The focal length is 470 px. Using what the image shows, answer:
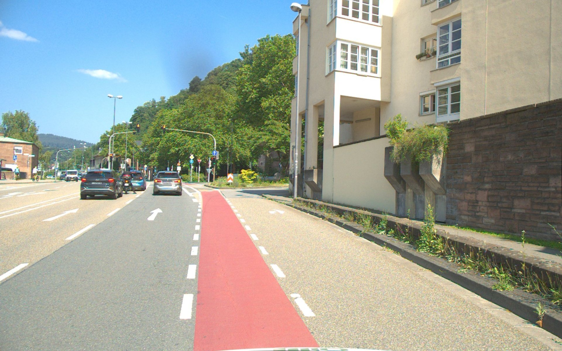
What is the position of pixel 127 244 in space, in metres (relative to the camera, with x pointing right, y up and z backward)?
(-3.45, -1.48, -10.29)

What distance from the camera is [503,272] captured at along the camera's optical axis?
21.6ft

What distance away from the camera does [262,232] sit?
40.8ft

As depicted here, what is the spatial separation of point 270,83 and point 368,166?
142 feet

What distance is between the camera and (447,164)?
1453cm

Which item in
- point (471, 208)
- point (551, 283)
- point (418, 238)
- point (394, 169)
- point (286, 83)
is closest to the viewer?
point (551, 283)

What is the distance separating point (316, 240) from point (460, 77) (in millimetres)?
12656

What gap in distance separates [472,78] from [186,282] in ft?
55.8

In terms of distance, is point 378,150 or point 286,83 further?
point 286,83

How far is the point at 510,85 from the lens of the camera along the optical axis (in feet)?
60.1

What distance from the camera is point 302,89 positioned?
3045 cm

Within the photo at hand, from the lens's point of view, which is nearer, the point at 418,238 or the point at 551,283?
the point at 551,283

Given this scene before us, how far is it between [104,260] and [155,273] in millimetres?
1464

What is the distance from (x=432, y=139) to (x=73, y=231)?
10530 millimetres

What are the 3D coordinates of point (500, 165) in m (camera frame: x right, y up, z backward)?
(5.58, 0.18, -12.28)

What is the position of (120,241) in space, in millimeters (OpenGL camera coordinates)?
(-3742, -1493, -10686)

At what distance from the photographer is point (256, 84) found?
217 ft

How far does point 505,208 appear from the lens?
39.4 ft

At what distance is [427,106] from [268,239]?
1629cm

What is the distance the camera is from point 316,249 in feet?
32.4

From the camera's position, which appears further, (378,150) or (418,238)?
(378,150)

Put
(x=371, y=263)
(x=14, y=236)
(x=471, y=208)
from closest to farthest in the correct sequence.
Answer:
(x=371, y=263), (x=14, y=236), (x=471, y=208)

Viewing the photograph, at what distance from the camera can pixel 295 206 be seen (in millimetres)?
21694
